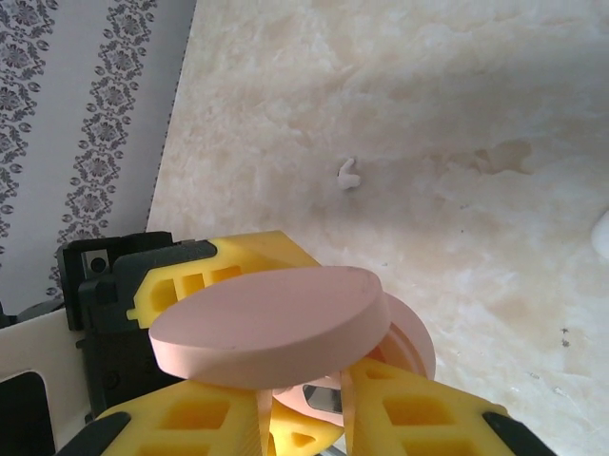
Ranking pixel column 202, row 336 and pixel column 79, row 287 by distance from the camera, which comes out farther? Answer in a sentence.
Pixel column 79, row 287 is further.
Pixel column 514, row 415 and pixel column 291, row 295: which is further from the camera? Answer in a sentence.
Pixel column 514, row 415 is further away.
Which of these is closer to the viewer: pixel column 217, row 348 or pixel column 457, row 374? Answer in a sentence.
It's pixel column 217, row 348.
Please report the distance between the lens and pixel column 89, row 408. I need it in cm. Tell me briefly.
Maybe 14.0 centimeters.
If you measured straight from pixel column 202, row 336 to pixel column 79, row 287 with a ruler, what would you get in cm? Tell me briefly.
Around 8.4 centimeters, point to point.
